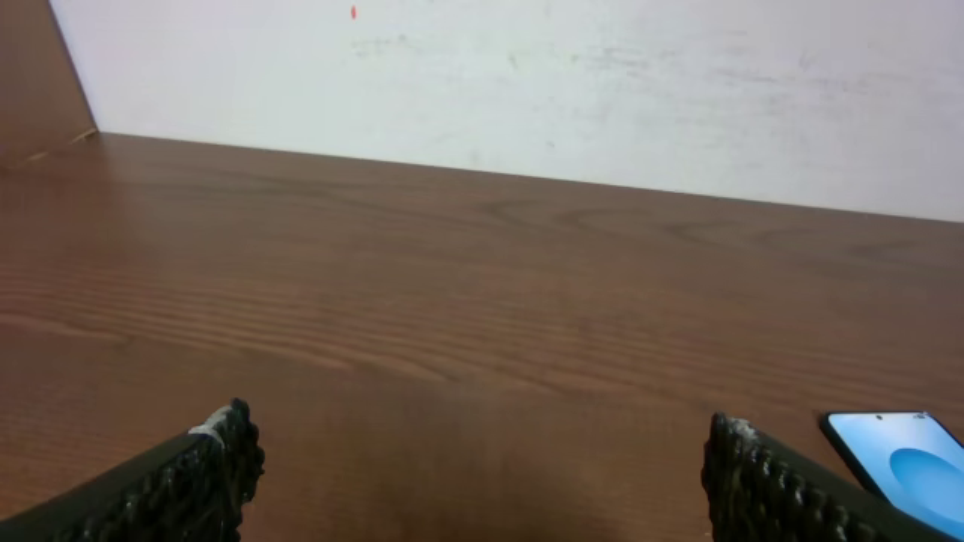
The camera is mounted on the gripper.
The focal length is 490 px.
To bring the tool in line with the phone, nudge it right.
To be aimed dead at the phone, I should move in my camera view down.
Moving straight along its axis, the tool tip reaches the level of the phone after 14 cm.
